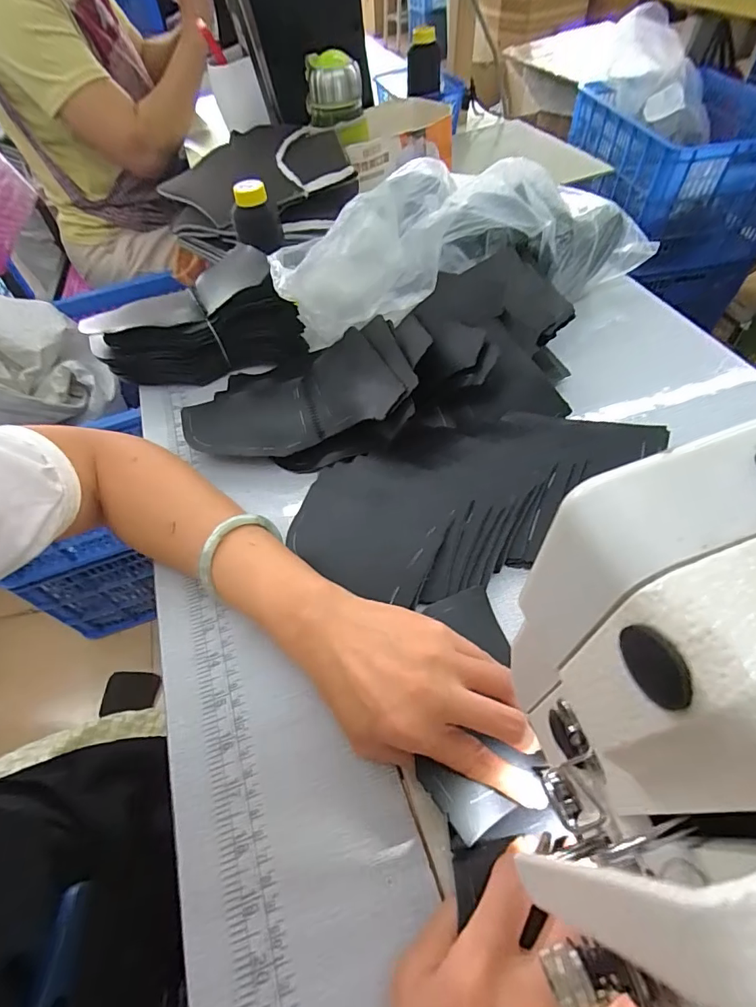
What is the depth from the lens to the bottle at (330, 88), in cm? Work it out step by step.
Opposite edges: (332, 48), (332, 126)
Actual span across the view ~ 9.6 cm
Apparent span = 126 - 48 = 78 px
Focal length ~ 460 px
Distance = focal length * actual span / apparent span = 460 * 9.6 / 78 = 56.6 cm
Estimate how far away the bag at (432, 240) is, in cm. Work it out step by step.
Opposite edges: (271, 278), (625, 213)
Actual span across the view ~ 31.9 cm
Apparent span = sqrt((625 - 271)**2 + (278 - 213)**2) = 360 px
Distance = focal length * actual span / apparent span = 460 * 31.9 / 360 = 40.8 cm
